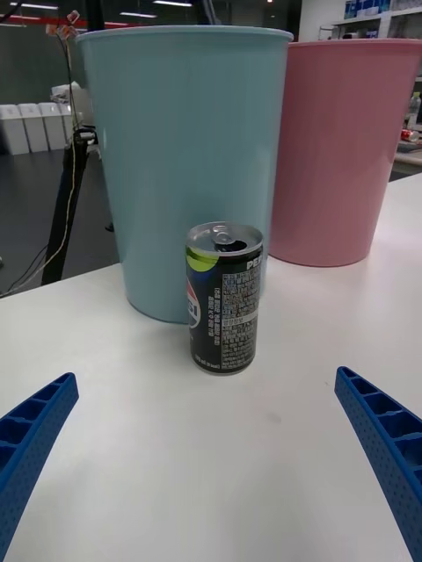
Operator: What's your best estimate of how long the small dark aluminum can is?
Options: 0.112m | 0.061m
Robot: 0.112m
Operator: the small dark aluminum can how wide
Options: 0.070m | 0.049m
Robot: 0.049m
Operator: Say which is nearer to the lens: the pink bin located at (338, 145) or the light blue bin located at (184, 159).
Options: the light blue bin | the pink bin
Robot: the light blue bin
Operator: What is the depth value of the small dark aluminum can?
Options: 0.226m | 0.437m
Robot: 0.226m
